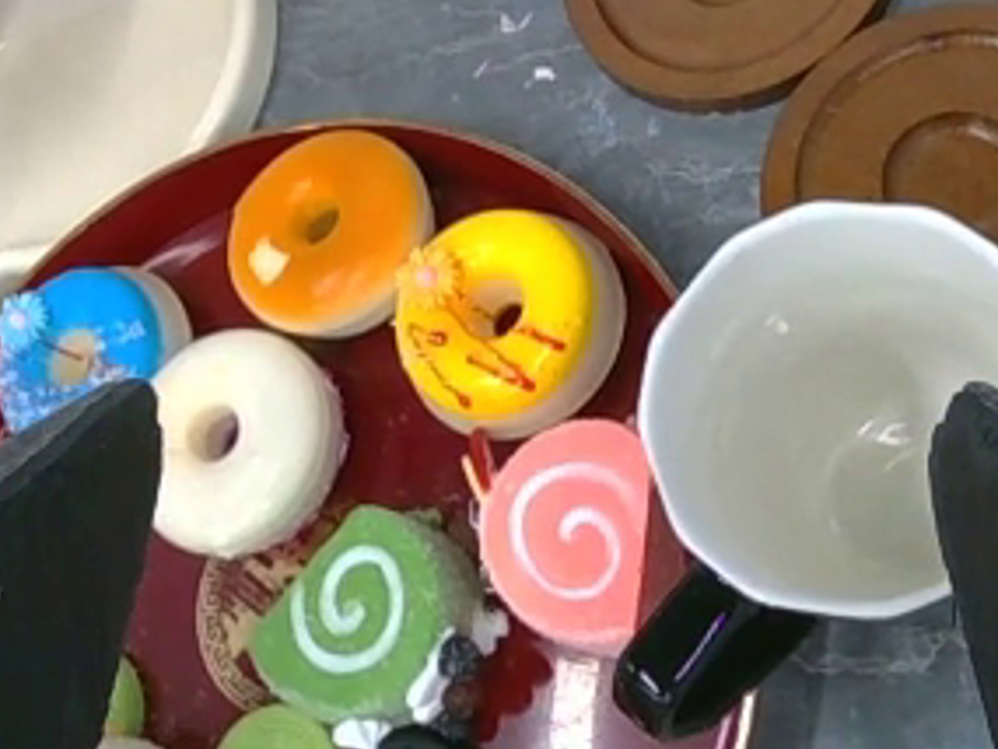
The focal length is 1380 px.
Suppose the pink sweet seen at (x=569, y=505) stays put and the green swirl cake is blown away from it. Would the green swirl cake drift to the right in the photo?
no
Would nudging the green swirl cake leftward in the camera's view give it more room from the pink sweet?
yes
